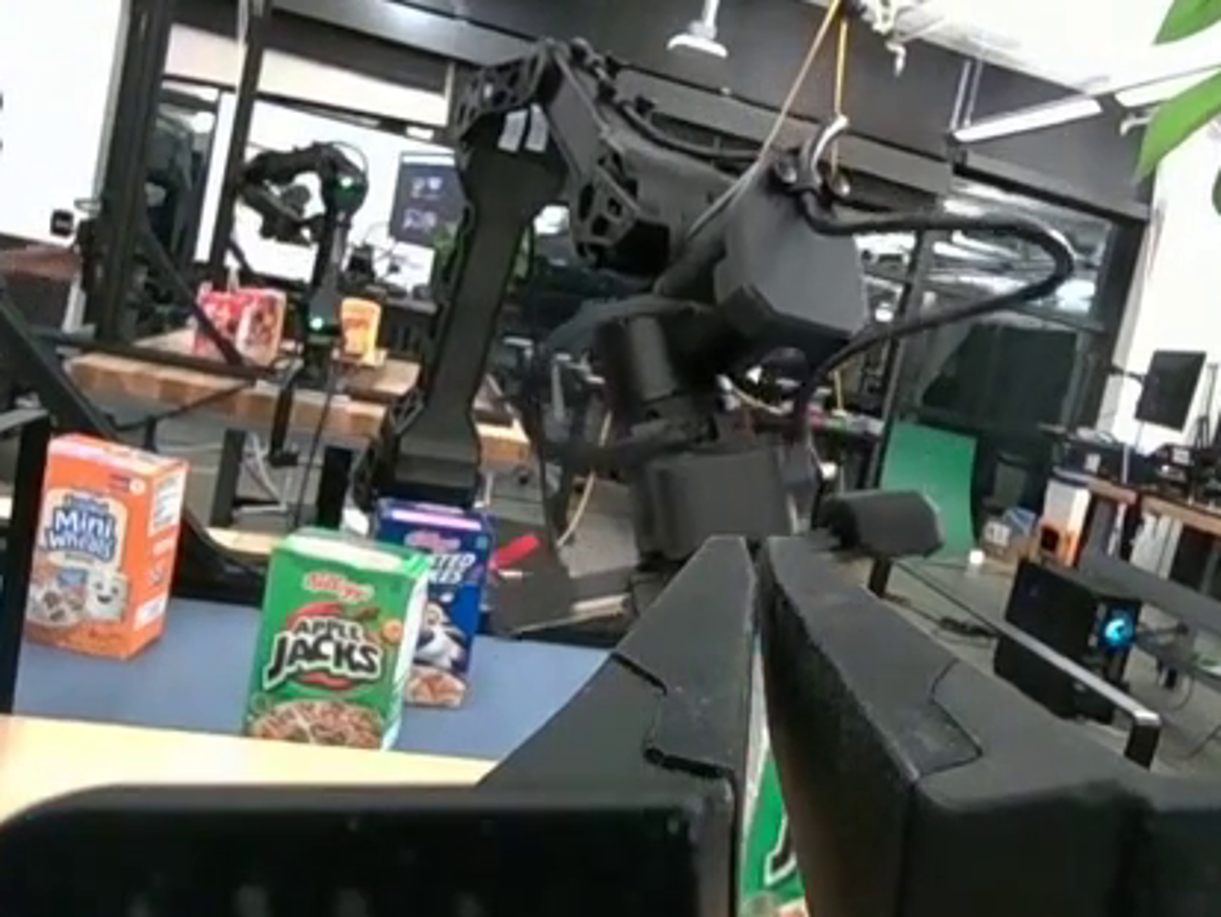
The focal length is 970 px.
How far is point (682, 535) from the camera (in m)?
0.361
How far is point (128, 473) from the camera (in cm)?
56.9
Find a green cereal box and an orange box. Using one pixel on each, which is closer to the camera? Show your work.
Green cereal box: pixel (343, 608), depth ≈ 48.4 cm
Orange box: pixel (113, 487), depth ≈ 56.9 cm
Compare the depths: 48.4 < 56.9
Closer: green cereal box
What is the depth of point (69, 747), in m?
0.398
